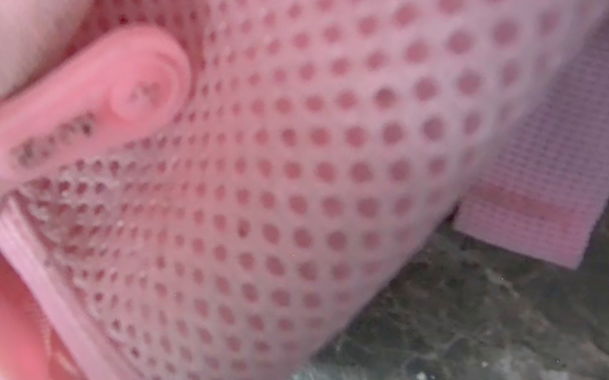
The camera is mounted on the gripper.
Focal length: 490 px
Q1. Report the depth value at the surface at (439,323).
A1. 11.9 cm

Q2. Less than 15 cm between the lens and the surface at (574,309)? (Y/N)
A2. Y

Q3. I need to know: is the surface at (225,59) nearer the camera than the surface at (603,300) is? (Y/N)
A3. Y

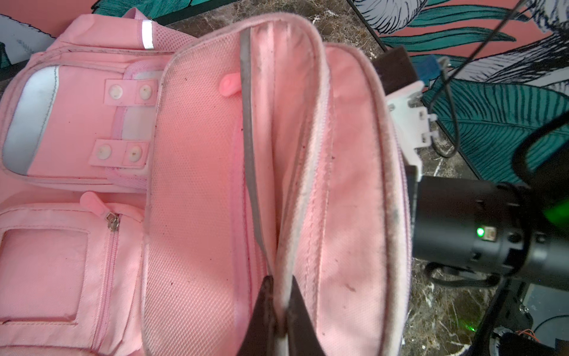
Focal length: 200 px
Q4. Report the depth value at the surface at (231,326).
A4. 10.4 cm

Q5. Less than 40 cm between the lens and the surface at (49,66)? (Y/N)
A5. Y

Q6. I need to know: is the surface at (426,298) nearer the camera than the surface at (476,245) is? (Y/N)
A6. N

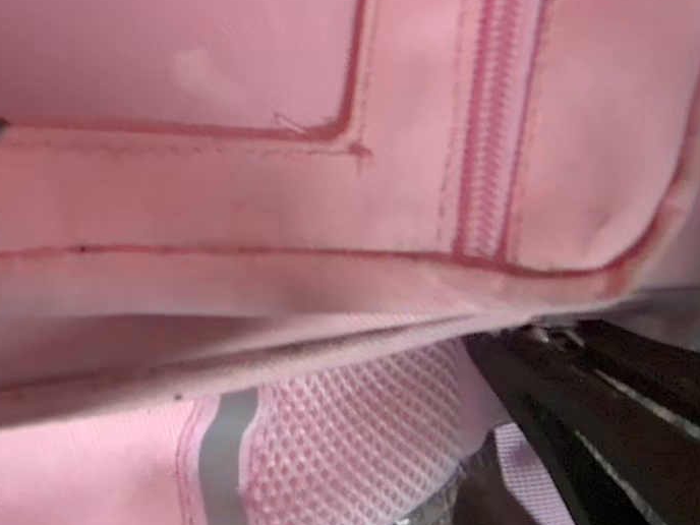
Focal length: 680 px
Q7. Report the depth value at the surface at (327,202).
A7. 10.9 cm

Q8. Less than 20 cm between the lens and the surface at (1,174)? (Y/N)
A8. Y

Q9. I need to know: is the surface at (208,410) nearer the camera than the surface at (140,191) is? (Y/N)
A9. N

